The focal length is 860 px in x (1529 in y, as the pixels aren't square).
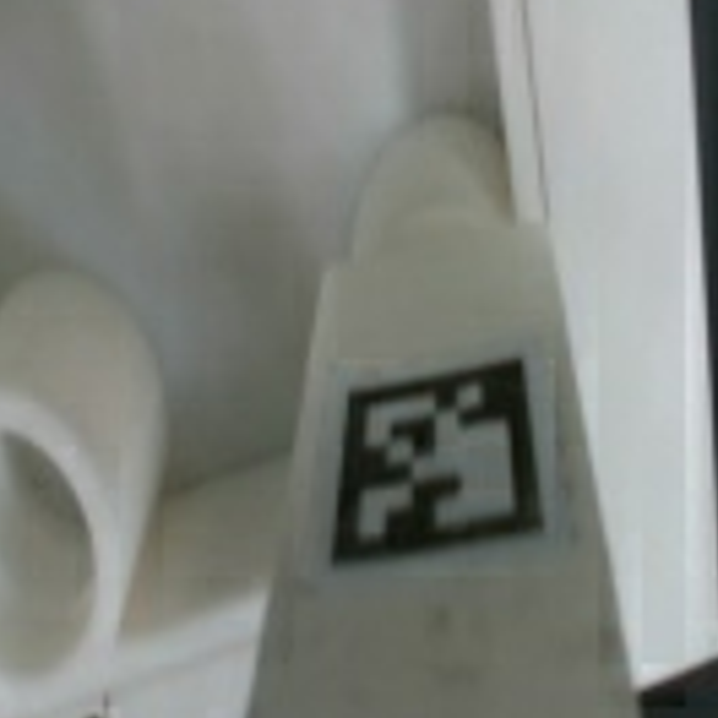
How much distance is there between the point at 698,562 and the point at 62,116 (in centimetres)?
11.2

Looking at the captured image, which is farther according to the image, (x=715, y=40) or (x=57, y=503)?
(x=57, y=503)

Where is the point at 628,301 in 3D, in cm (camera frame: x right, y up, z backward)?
(3.9, 0.5, -12.1)

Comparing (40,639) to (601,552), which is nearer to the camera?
(601,552)

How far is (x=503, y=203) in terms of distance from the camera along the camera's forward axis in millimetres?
125

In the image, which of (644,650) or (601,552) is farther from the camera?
(644,650)

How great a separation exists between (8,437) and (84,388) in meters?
0.020

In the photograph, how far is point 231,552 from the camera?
15.1 cm

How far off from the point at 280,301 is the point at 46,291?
39 millimetres

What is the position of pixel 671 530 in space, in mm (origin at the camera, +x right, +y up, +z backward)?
(49, -15, -130)

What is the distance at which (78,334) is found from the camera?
0.487 ft

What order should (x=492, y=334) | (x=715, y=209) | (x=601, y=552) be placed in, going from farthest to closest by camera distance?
(x=715, y=209)
(x=492, y=334)
(x=601, y=552)

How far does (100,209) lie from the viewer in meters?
0.153

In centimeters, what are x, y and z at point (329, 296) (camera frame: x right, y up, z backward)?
(-0.4, 0.5, -11.3)

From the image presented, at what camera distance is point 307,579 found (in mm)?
81

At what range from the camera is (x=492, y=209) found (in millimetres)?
122

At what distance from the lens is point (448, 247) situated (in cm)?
11.4

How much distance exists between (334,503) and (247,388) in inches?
2.93

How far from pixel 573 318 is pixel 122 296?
0.265 ft

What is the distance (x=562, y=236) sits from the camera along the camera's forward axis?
11.9 cm

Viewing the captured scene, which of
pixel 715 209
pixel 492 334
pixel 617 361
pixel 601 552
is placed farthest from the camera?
pixel 715 209

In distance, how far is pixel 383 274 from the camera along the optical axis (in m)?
0.114
